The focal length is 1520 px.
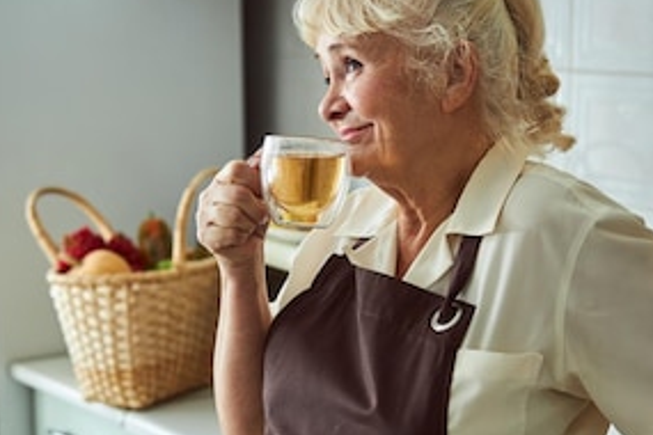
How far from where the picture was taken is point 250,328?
176 cm

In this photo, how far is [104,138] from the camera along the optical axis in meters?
2.87

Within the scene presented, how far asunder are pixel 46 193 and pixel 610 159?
0.95 metres

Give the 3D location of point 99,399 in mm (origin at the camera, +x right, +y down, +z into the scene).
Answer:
(-384, 308, 2557)

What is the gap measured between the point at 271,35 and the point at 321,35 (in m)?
1.49

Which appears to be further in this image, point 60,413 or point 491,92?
point 60,413

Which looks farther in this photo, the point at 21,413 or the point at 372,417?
the point at 21,413

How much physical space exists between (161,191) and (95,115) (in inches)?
8.4

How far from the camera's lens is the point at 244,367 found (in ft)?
5.81

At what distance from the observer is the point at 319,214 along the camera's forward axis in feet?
5.26

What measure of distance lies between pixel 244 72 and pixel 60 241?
607 mm

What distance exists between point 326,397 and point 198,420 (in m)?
0.88

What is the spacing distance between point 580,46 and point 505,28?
878 millimetres

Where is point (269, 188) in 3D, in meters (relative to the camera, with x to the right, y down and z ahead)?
(-0.06, -0.03, 1.62)

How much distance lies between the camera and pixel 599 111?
2.40 metres

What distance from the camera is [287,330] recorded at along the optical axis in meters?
1.72

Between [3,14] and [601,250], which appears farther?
[3,14]

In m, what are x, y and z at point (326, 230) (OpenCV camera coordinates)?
(0.00, 0.01, 1.79)

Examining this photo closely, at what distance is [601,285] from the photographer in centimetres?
151

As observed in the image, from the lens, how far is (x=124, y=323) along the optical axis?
2.45 metres

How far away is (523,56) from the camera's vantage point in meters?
1.63
